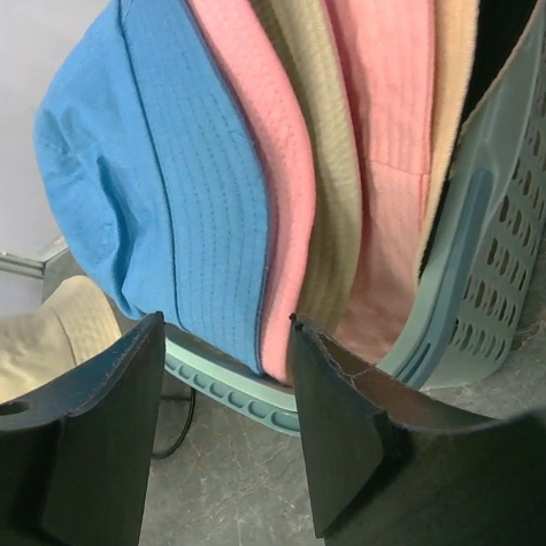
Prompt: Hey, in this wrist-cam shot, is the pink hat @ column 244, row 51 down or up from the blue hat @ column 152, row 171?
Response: up

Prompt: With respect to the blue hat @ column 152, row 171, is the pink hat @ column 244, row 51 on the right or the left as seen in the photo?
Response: right

